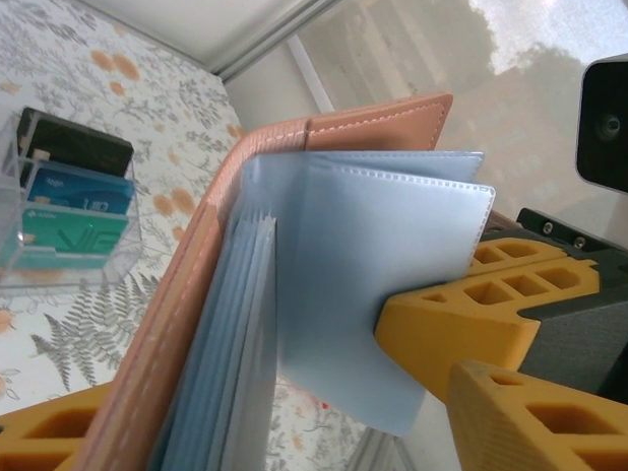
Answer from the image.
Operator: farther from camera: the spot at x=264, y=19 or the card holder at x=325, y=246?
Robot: The spot at x=264, y=19.
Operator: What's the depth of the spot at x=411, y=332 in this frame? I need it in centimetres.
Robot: 10.9 centimetres.
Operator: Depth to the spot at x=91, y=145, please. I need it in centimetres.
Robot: 33.0 centimetres.
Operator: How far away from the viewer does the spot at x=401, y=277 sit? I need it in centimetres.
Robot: 11.2 centimetres.
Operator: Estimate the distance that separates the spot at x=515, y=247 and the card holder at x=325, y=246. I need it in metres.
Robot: 0.073 metres.
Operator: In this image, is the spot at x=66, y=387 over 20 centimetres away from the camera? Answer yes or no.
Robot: Yes.
